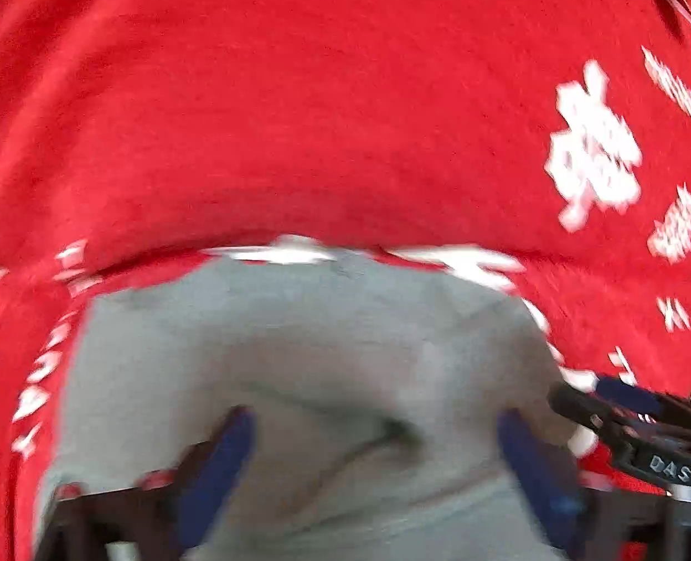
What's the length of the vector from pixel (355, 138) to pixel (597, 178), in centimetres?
Close to 28.0 centimetres.
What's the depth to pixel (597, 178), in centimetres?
It's 29.6 centimetres away.
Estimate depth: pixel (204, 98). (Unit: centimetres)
20.5 centimetres or so.
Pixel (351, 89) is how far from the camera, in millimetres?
Looks like 223 millimetres.
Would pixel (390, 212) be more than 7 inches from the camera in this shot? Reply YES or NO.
YES.
